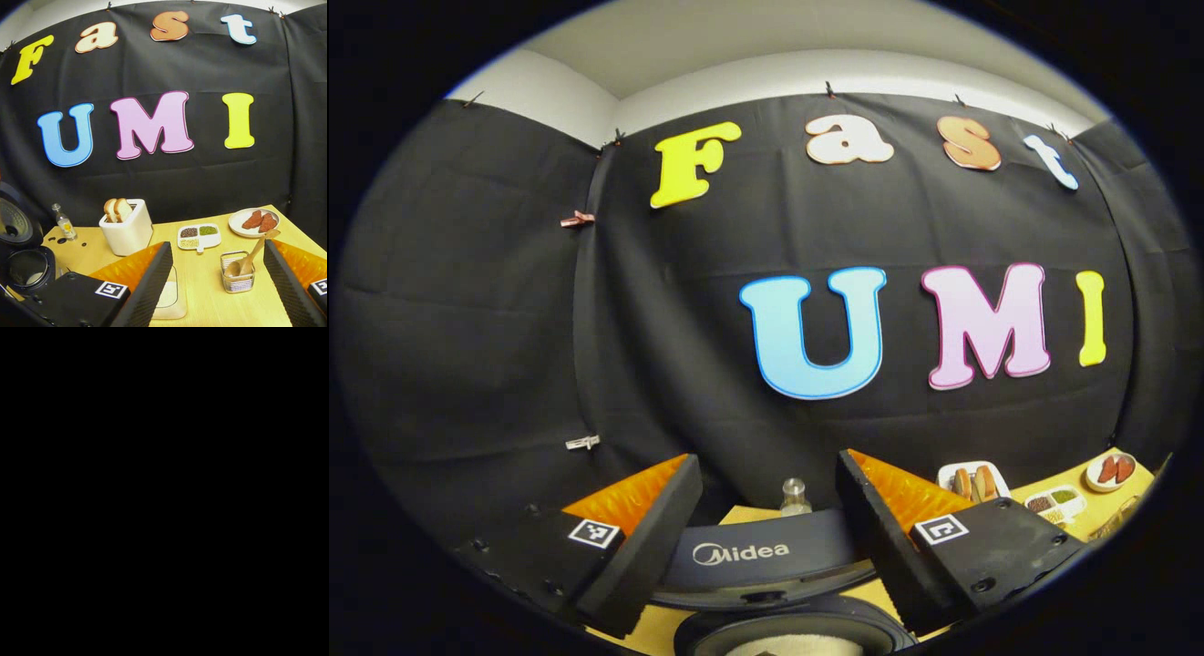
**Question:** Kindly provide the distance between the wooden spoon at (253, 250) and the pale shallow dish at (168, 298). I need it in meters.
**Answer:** 0.264 metres

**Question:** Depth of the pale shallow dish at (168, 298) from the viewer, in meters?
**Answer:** 0.357 metres

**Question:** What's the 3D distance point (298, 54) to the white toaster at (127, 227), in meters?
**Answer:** 1.428 metres

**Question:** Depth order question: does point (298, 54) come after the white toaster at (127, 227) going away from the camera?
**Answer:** yes

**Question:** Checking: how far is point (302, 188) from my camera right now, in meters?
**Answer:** 0.846 metres

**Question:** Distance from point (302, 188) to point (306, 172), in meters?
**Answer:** 0.112 metres

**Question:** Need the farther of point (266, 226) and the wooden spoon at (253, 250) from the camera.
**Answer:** point (266, 226)

